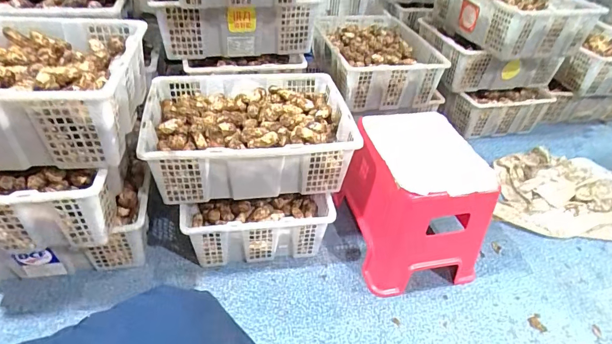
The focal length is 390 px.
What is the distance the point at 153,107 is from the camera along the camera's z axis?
88.5 centimetres

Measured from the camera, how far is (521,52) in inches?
50.56

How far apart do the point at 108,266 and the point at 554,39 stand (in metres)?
1.439

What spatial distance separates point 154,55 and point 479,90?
112.1 centimetres

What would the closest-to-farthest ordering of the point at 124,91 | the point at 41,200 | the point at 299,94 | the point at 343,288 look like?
1. the point at 41,200
2. the point at 124,91
3. the point at 343,288
4. the point at 299,94

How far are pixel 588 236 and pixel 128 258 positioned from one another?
1.267 m

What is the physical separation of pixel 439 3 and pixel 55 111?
57.16 inches

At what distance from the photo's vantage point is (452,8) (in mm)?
1558

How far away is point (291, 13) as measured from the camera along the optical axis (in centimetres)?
102.5

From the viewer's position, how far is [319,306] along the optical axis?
908mm

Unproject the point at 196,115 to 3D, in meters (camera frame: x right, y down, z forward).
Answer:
(-0.255, -0.132, 0.917)

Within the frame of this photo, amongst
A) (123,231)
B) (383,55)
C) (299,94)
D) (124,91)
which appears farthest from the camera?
(383,55)

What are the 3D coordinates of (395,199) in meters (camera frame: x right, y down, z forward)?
(0.189, 0.059, 0.831)

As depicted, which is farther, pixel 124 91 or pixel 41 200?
pixel 124 91

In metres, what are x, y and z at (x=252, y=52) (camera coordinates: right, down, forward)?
(-0.151, -0.332, 1.101)

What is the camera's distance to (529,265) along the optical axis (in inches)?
41.01

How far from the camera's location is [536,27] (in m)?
1.188

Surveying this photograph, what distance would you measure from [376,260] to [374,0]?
1.603 metres

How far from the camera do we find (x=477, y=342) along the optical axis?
86.3cm

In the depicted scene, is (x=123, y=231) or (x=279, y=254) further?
(x=279, y=254)

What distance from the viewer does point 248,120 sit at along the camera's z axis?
980 mm

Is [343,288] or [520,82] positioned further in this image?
[520,82]

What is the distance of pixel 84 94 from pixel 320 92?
2.072 ft
